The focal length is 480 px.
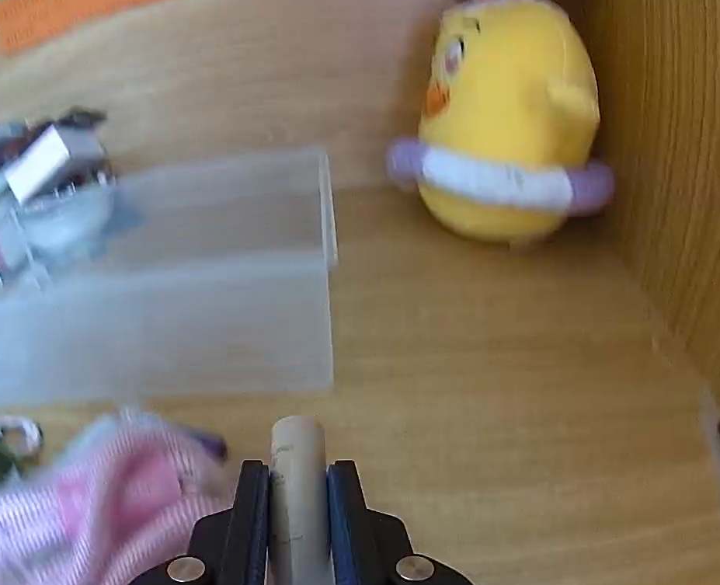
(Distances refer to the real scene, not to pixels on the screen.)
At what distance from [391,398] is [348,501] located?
0.133 meters

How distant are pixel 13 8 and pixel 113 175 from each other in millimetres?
224

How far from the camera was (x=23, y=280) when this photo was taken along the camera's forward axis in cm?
31.7

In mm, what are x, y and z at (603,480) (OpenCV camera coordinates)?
(106, 74, 174)

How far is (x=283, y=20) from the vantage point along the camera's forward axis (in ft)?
1.206

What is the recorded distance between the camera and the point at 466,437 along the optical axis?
201 mm

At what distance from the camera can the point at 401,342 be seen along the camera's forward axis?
0.844 ft

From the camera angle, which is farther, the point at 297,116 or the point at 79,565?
the point at 297,116

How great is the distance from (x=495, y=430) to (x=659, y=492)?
8.2 cm

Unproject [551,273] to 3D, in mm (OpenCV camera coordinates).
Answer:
(131, -16, 309)

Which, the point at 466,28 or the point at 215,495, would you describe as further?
the point at 466,28

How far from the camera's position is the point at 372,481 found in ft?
0.601

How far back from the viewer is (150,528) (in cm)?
12.7

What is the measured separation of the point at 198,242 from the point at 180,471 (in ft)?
0.722

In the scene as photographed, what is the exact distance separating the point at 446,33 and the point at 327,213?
0.180m

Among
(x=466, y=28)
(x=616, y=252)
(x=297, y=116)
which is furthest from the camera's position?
(x=297, y=116)

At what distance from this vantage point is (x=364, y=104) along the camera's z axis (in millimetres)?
412

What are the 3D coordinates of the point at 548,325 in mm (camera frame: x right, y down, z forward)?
(110, 16, 263)

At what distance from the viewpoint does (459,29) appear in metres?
0.285

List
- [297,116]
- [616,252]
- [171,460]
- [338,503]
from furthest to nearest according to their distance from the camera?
[297,116], [616,252], [171,460], [338,503]

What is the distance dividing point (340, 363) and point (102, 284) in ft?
0.408

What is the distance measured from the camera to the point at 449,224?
13.34 inches

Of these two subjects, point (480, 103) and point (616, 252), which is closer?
point (480, 103)
